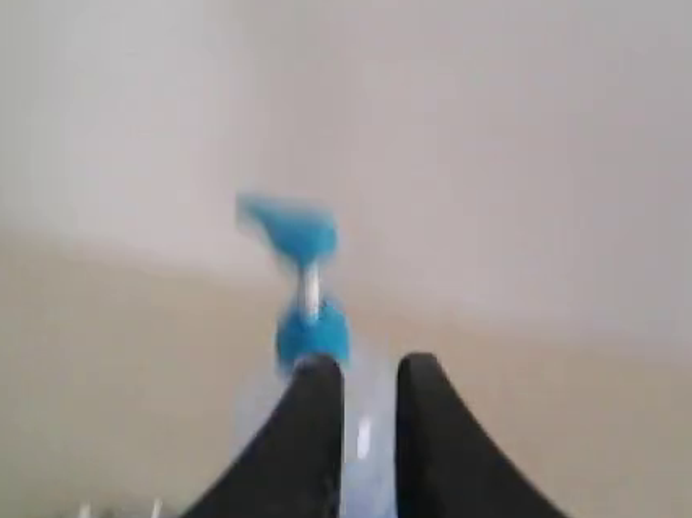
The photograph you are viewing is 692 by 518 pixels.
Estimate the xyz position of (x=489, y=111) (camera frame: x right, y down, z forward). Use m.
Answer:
(0.101, -0.104, 0.553)

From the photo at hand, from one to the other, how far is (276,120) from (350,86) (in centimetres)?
7.0

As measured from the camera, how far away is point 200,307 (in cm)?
70.8

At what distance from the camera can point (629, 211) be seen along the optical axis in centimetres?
56.6

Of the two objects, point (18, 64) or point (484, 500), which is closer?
point (484, 500)

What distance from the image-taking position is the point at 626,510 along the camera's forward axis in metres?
0.530

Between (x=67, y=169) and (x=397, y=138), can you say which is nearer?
(x=397, y=138)

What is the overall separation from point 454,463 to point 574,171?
1.649ft

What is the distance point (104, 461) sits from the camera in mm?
582

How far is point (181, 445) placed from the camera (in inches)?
23.18

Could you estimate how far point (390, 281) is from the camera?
66.9 cm

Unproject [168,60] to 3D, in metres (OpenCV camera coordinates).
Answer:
(-0.136, -0.152, 0.613)

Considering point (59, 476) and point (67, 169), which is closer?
point (59, 476)

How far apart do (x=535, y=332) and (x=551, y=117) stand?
7.51 inches

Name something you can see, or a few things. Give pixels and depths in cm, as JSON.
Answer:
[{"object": "bottle", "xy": [291, 231], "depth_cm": 29.1}]

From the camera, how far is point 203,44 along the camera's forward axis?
0.594 metres

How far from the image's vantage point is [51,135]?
2.278 feet

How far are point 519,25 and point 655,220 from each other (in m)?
0.174
